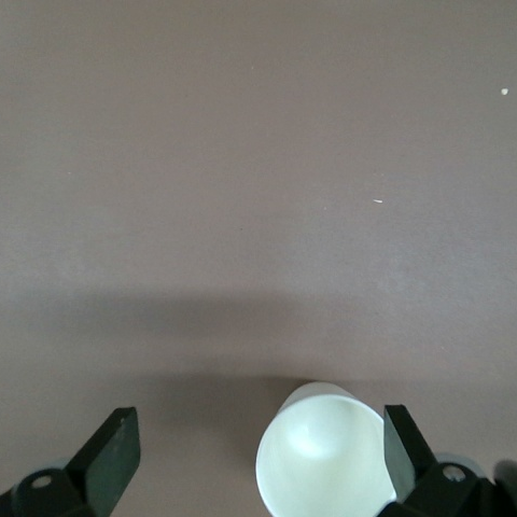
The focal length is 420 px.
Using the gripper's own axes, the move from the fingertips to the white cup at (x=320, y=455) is 3.5 cm to the right, 9.2 cm down and 11.8 cm forward.
